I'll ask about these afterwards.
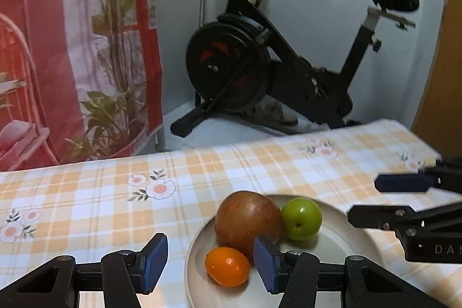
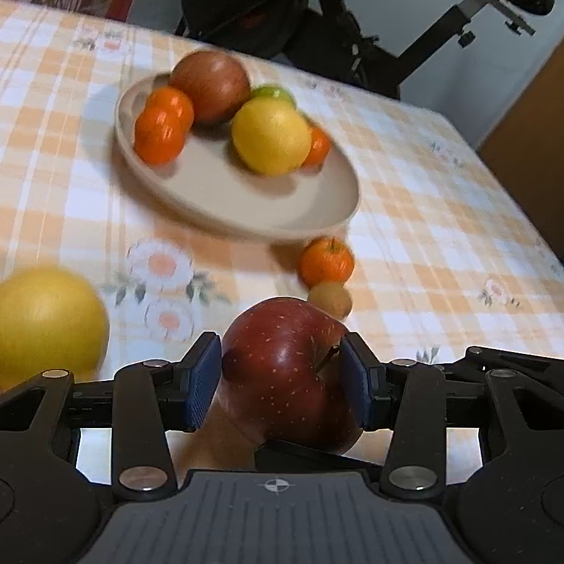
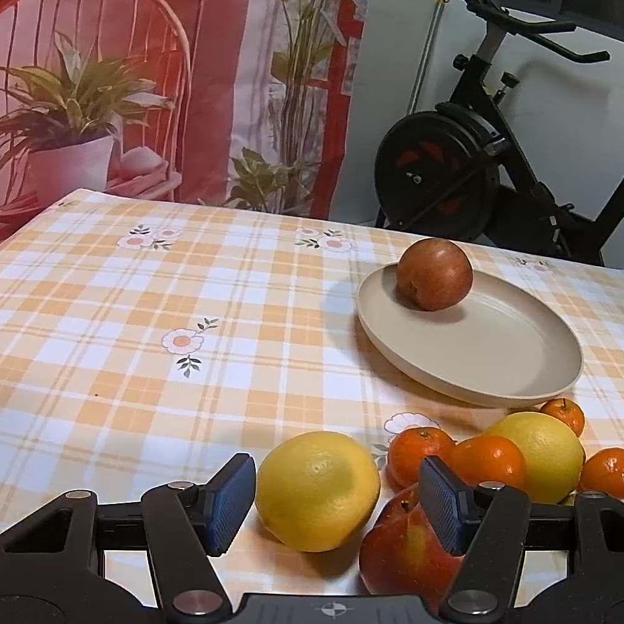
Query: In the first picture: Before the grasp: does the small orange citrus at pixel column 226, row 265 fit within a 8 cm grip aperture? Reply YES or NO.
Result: YES
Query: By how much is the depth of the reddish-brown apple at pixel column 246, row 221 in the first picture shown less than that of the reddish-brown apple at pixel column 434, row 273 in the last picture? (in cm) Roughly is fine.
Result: 13 cm
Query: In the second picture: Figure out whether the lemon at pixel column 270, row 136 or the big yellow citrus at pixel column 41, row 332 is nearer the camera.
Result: the big yellow citrus
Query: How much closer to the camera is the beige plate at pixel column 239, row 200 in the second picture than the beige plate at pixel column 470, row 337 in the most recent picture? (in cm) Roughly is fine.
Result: 7 cm
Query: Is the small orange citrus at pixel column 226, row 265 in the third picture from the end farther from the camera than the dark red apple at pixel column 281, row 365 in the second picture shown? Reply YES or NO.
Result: YES
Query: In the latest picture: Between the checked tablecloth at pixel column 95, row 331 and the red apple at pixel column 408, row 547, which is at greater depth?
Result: the checked tablecloth
